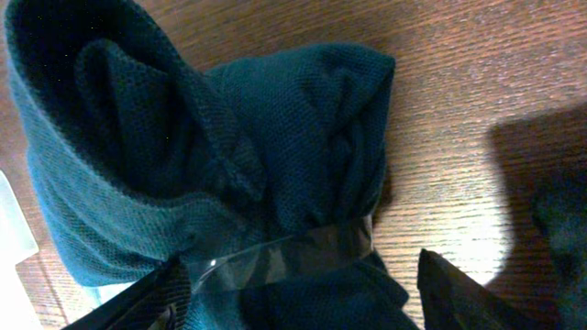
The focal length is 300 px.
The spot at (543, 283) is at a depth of 11 cm.
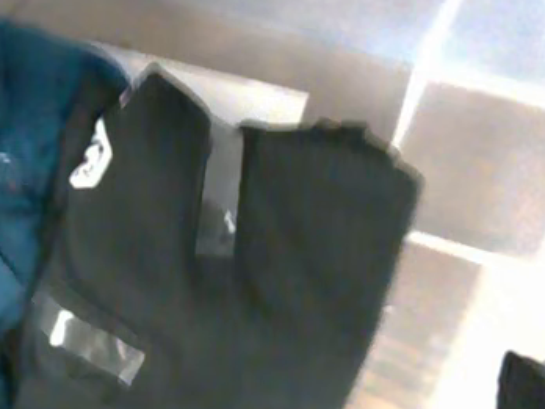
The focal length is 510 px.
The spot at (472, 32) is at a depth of 22 cm.
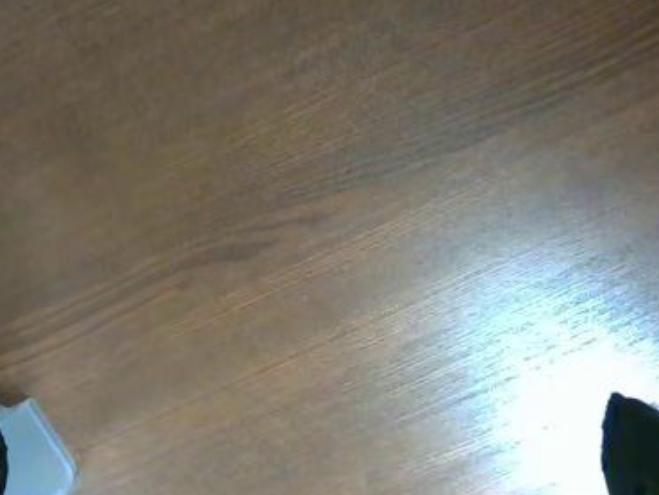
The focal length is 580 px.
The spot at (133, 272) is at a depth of 36 cm.
